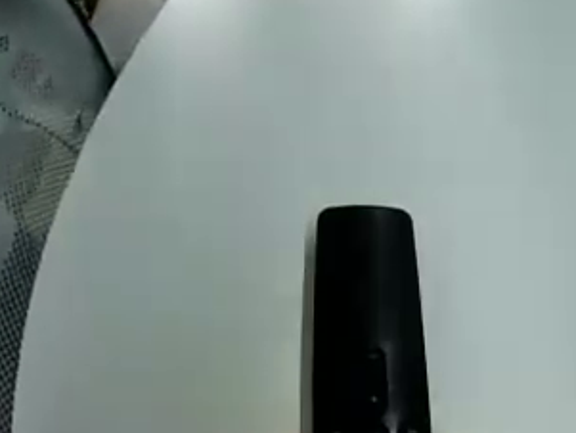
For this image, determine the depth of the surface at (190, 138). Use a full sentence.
The z-distance from the camera to the surface at (190, 138) is 21.4 centimeters.
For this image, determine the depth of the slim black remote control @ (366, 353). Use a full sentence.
The z-distance from the camera to the slim black remote control @ (366, 353) is 11.4 centimeters.
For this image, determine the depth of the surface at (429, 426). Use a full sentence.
The z-distance from the camera to the surface at (429, 426) is 10.0 centimeters.
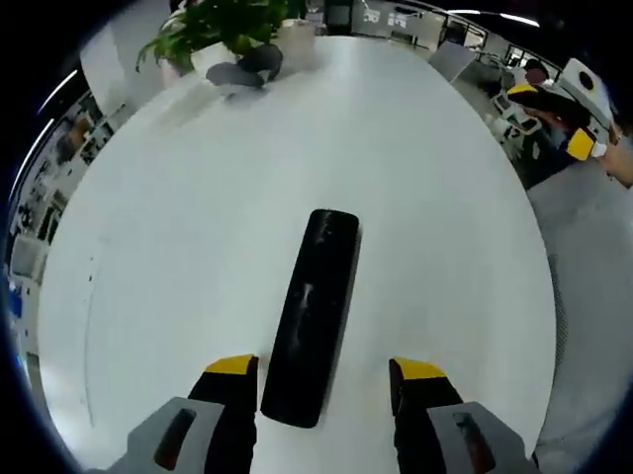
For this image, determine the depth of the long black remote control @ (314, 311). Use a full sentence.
The z-distance from the camera to the long black remote control @ (314, 311) is 12.4 centimeters.
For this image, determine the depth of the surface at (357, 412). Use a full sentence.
The z-distance from the camera to the surface at (357, 412) is 10.9 centimeters.
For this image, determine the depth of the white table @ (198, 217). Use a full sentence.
The z-distance from the camera to the white table @ (198, 217) is 17.0 centimeters.
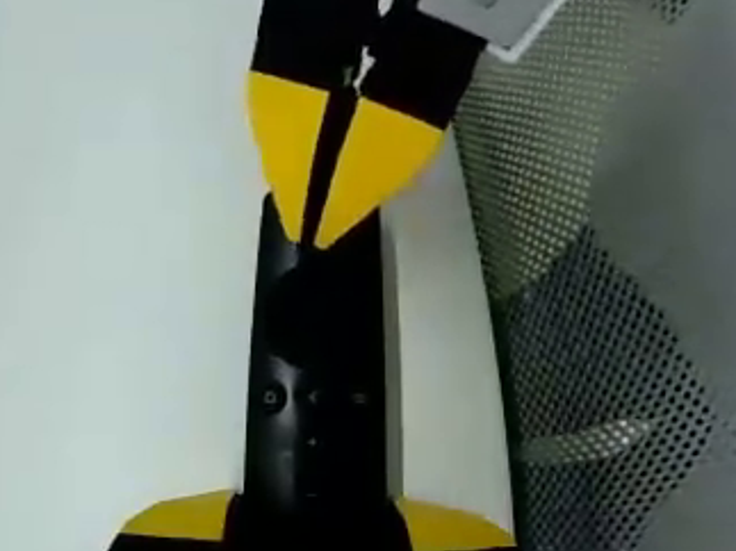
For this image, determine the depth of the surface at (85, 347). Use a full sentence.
The z-distance from the camera to the surface at (85, 347) is 13.6 centimeters.
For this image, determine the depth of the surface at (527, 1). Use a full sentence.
The z-distance from the camera to the surface at (527, 1) is 8.2 centimeters.
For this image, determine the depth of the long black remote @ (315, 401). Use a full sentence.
The z-distance from the camera to the long black remote @ (315, 401) is 11.7 centimeters.
